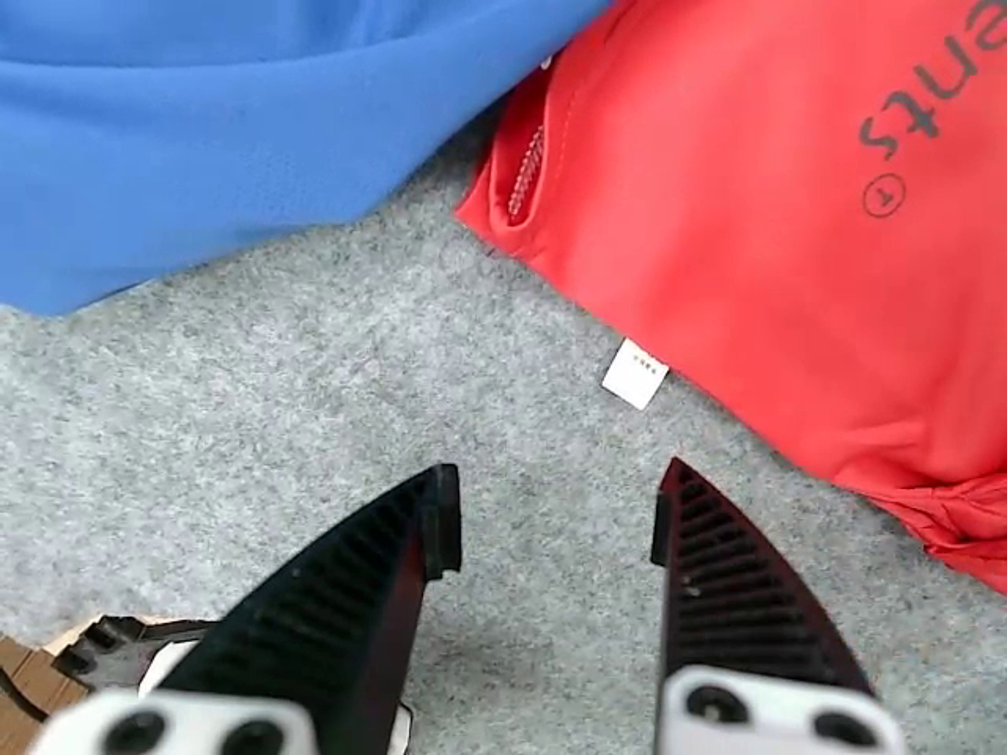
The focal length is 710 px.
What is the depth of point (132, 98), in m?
0.13
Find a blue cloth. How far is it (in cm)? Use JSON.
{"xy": [180, 132], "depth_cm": 13.8}
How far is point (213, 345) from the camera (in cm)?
21.7
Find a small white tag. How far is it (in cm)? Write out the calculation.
Position in the image: (634, 376)
Edge pixels: (614, 361), (656, 389)
Apparent span = √((656 − 614)² + (389 − 361)²) = 50 px
Physical span ≈ 1.6 cm
Depth = focal length × physical span / apparent span = 710 × 1.6 / 50 = 22.7 cm
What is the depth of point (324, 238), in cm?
20.2
